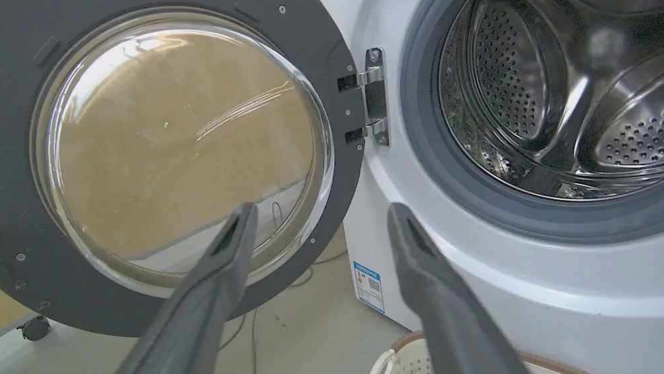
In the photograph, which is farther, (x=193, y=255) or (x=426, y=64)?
(x=426, y=64)

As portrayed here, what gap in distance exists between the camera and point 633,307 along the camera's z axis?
345mm

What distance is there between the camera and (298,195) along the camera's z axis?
410 millimetres

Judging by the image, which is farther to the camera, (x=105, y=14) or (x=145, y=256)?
(x=145, y=256)

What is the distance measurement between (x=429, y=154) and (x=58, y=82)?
1.402 feet

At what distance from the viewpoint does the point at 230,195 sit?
1.235 ft

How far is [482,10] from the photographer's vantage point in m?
0.69

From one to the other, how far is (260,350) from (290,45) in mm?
612

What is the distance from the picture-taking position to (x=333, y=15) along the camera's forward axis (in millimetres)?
458

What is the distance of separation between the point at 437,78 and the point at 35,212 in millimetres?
483

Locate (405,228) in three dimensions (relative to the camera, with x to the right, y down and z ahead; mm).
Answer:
(22, 12, 98)

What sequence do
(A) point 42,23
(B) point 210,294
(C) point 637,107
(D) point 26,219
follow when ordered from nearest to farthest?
(B) point 210,294 → (A) point 42,23 → (D) point 26,219 → (C) point 637,107

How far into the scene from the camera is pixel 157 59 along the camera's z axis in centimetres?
30.5

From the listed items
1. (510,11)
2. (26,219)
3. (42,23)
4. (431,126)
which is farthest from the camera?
(510,11)

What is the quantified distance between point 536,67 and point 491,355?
75.2 centimetres

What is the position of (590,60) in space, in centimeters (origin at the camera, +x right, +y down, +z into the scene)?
(46.6, -22.7, 59.4)

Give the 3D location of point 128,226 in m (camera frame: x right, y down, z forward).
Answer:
(-0.217, 0.042, 0.335)

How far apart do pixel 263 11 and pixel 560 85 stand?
23.28 inches

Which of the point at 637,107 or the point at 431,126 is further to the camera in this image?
the point at 637,107

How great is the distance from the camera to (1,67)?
0.815ft

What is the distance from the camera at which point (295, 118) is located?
1.251 ft

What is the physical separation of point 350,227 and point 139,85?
17.27 inches

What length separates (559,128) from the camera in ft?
2.20
